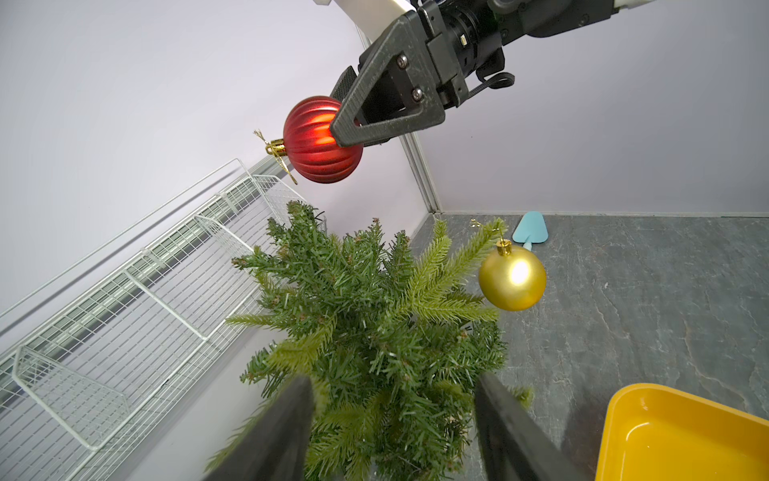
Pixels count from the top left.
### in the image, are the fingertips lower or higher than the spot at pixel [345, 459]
higher

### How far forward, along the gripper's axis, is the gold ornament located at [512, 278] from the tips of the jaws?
13.5 cm

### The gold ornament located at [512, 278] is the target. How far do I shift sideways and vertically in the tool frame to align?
right: 11.0 cm, down: 5.1 cm

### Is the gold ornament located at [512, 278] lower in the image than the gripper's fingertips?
no

